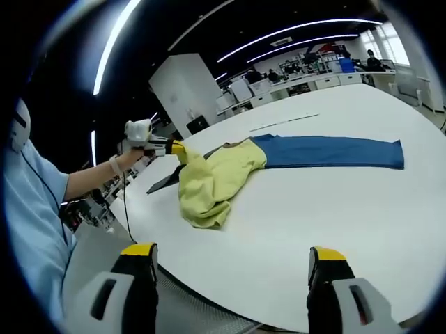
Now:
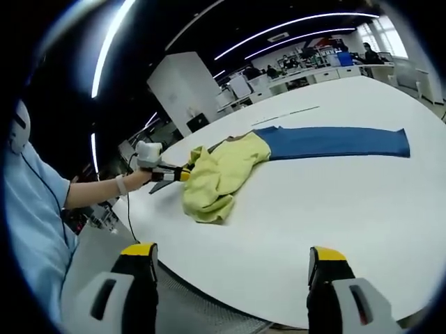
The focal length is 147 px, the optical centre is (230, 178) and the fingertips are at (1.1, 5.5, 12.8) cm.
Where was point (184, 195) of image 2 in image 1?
[181, 201]
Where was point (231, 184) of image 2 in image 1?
[228, 191]
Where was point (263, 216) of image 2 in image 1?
[258, 223]
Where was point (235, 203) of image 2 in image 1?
[231, 209]
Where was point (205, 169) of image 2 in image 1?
[202, 175]
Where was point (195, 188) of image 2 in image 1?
[192, 192]
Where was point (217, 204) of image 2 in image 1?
[214, 211]
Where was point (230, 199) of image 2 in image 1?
[226, 205]
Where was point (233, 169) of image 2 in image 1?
[229, 176]
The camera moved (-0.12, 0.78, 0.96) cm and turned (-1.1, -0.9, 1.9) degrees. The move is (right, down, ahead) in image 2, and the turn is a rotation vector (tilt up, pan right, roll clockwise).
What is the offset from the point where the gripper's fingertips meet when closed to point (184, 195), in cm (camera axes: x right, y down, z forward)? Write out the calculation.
Match in image 1: (181, 201)
Lens distortion: small
Corrected for the turn = (181, 201) rotated by (1.1, 0.9, -1.9) degrees = (184, 200)
Parallax in y = 200 − 195 = 5 px, too small to triangulate
Depth by eye ≈ 32.3 cm
Right of the camera ≈ -10.5 cm
Down from the camera ≈ 4.1 cm
Offset = (right, down, depth) − fingertips = (-10.5, 4.1, 32.3) − (1.1, 5.5, 12.8) = (-11.6, -1.4, 19.5) cm
If I closed now, would that point be between the fingertips? no
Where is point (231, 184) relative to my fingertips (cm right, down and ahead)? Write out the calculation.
Match in image 1: (228, 191)
Lens distortion: small
Corrected for the turn = (228, 191) rotated by (1.1, 0.9, -1.9) degrees = (231, 188)
Parallax in y = 188 − 184 = 4 px, too small to triangulate
Depth by eye ≈ 28.4 cm
Right of the camera = (x − centre x) × depth ÷ focal length = (231 − 230) × 28.4 ÷ 147 = 0.2 cm
Down from the camera = (y − centre y) × depth ÷ focal length = (184 − 178) × 28.4 ÷ 147 = 1.2 cm
Offset = (right, down, depth) − fingertips = (0.2, 1.2, 28.4) − (1.1, 5.5, 12.8) = (-0.9, -4.3, 15.6) cm
If I closed now, would that point be between the fingertips? no
